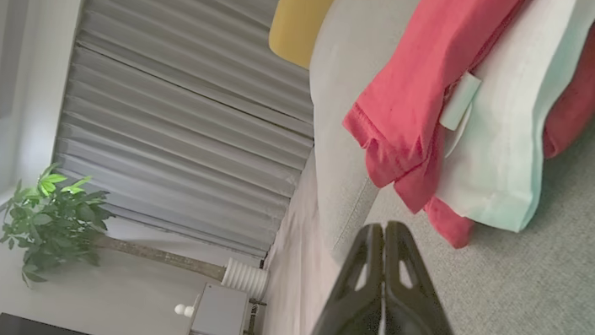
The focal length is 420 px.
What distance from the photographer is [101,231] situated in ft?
11.709

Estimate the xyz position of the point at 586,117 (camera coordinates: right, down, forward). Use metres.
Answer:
(0.111, -0.020, 0.145)

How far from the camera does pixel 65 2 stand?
359.0cm

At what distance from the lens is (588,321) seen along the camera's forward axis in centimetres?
12.7

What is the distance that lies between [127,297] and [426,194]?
11.704ft

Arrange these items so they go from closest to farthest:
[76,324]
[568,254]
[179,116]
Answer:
[568,254] < [76,324] < [179,116]

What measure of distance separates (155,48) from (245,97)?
0.782 m

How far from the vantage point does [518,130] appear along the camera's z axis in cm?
15.6

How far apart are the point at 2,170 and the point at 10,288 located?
3.956ft

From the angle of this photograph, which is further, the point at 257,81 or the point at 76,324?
the point at 257,81

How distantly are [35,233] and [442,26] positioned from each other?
371.2cm

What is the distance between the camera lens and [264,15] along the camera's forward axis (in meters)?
3.597

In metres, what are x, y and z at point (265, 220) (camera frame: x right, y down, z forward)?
(-0.300, 0.528, 4.212)

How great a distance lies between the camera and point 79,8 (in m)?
3.614

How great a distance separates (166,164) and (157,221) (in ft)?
1.944

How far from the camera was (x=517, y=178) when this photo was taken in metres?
0.164

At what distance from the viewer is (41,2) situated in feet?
11.733

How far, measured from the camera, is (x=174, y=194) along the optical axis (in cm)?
417.0

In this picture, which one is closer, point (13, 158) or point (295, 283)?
point (295, 283)

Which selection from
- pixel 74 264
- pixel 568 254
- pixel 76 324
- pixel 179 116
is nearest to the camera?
pixel 568 254

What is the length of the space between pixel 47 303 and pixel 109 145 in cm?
145.1

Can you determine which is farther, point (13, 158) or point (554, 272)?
point (13, 158)

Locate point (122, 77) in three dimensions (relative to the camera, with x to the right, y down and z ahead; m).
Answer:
(-1.408, -0.730, 3.820)
